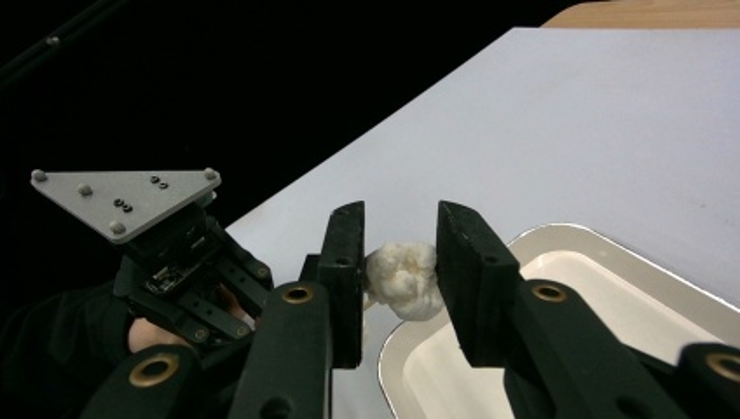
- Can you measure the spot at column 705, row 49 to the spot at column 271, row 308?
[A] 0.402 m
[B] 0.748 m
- [A] 0.402 m
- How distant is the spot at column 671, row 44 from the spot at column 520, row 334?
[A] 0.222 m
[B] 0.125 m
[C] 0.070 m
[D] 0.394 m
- [D] 0.394 m
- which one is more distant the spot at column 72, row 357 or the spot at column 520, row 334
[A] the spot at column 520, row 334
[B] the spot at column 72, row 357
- [B] the spot at column 72, row 357
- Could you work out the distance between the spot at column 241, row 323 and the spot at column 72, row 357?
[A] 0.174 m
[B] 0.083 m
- [A] 0.174 m
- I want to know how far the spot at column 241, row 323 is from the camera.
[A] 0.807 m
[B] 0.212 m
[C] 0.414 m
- [B] 0.212 m
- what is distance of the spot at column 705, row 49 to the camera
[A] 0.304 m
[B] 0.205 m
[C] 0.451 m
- [A] 0.304 m
